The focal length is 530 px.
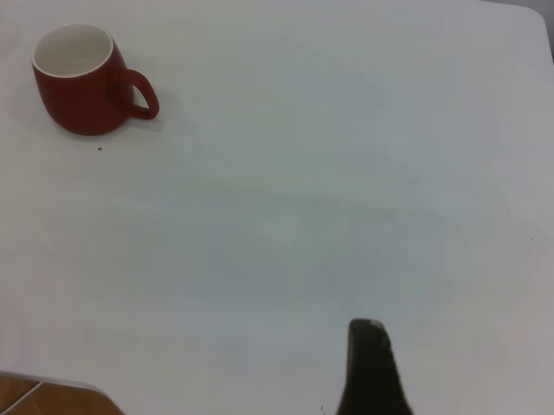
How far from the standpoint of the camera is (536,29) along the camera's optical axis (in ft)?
2.263

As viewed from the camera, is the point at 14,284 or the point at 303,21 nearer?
the point at 14,284

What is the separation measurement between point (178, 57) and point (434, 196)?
349 mm

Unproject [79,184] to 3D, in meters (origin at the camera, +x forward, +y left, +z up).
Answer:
(0.555, 0.202, 0.029)

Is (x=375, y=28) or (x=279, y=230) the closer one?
(x=279, y=230)

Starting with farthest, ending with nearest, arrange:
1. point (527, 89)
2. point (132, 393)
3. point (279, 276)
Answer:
point (527, 89)
point (279, 276)
point (132, 393)

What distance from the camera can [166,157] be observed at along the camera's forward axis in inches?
22.60

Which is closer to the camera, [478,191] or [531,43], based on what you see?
[478,191]

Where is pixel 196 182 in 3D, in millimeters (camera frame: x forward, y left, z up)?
(558, 81, 31)

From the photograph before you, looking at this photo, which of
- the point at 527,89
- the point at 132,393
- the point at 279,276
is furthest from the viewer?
the point at 527,89

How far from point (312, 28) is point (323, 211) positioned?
0.907 feet

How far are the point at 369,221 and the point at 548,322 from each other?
0.609 ft

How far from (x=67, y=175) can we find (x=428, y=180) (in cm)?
38.2

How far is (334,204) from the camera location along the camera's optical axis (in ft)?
1.791

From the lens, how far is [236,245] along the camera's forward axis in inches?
20.48

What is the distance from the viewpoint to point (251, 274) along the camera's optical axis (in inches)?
19.84

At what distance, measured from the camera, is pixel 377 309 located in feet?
1.601

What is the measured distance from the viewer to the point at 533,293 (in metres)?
0.499

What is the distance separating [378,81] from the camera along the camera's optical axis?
2.086 feet

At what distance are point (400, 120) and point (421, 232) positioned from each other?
0.146 m

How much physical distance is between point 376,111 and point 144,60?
0.947 feet

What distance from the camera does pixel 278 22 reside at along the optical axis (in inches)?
27.10

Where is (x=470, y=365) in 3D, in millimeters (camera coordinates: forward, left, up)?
(463, -173, -134)
